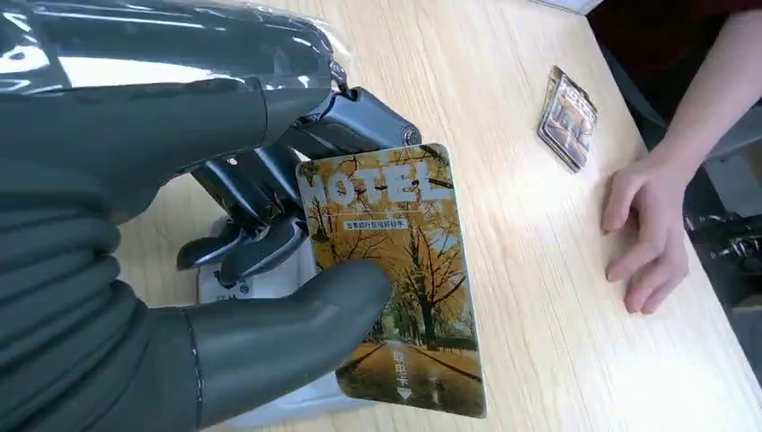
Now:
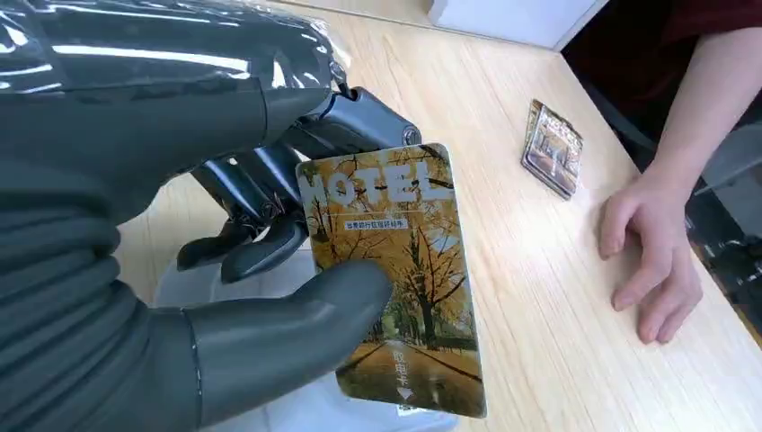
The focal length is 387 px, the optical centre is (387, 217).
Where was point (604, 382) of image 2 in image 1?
[591, 348]
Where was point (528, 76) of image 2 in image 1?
[552, 40]
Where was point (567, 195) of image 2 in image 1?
[577, 168]
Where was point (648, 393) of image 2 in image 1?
[628, 359]
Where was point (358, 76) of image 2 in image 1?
[385, 30]
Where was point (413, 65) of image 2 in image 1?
[440, 20]
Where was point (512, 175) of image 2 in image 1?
[528, 145]
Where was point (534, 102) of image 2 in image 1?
[555, 69]
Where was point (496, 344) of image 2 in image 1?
[501, 308]
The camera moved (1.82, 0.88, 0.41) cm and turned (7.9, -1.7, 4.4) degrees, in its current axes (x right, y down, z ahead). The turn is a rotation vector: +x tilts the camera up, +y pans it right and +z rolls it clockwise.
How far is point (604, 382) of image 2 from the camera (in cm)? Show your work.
Match in image 1: (591, 348)
Lens distortion: small
Without the rotation = (591, 348) rotated by (-7.9, 1.7, -4.4) degrees = (630, 395)
Shift in x = 630 - 604 = 26 px
Pixels from centre = 630 - 387 = 243 px
Depth = (focal length * move right - pixels from centre * move ahead) / shift = (387 * 1.82 - 243 * 0.41) / 26 = (704.34 - 99.63) / 26 = 604.71 / 26 = 23.3 cm
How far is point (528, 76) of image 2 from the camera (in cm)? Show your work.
Match in image 1: (552, 40)
Lens distortion: small
Without the rotation = (552, 40) rotated by (-7.9, 1.7, -4.4) degrees = (545, 88)
Shift in x = 545 - 528 = 17 px
Pixels from centre = 545 - 387 = 158 px
Depth = (focal length * move right - pixels from centre * move ahead) / shift = (387 * 1.82 - 158 * 0.41) / 17 = (704.34 - 64.78) / 17 = 639.56 / 17 = 37.6 cm
